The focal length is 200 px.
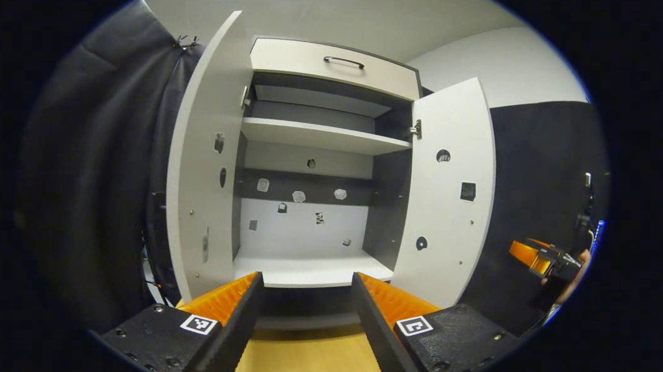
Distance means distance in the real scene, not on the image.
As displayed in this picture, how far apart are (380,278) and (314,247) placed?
301mm

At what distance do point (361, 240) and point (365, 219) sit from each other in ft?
0.336

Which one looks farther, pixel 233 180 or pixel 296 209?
pixel 296 209

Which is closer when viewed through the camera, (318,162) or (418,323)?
(418,323)

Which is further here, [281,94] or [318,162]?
[318,162]

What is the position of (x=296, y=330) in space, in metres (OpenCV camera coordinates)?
(-0.101, 0.565, 0.506)

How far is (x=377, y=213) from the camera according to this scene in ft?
2.323

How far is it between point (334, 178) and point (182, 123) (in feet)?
2.002

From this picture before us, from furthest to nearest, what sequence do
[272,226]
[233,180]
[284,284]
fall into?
[272,226]
[284,284]
[233,180]

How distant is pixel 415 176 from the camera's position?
0.512 metres

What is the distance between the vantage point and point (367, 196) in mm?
778

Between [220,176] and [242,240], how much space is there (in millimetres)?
447

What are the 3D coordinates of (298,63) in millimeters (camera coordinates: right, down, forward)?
(-76, -364, 421)

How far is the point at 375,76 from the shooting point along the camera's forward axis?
0.481 m

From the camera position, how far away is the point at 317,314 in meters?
0.544

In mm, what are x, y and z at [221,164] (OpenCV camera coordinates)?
(-184, -42, 298)

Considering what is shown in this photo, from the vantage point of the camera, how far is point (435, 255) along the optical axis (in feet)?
1.286

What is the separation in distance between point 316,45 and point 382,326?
25.50 inches

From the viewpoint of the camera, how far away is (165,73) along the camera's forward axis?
48.0 centimetres

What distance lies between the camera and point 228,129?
308 millimetres

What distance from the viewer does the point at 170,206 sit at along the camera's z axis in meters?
0.149

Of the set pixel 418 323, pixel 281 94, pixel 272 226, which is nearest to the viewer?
pixel 418 323

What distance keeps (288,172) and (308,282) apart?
1.378ft
